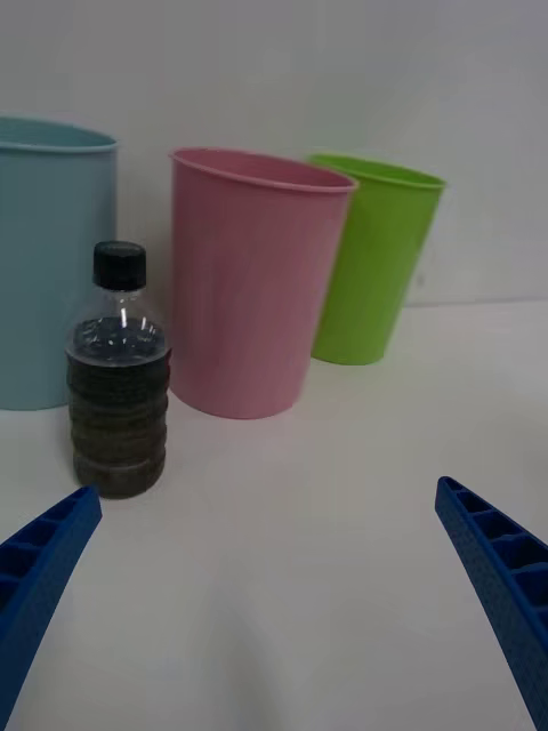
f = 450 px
Give a pixel on a bottle, and its distance along the optical axis in meters.
(120, 372), 0.28 m
How far into the scene is the surface at (235, 85), counting from the camera?
About 0.47 m.
Report the depth difference of the surface at (101, 234) with respect to the surface at (97, 450).
About 0.06 m.
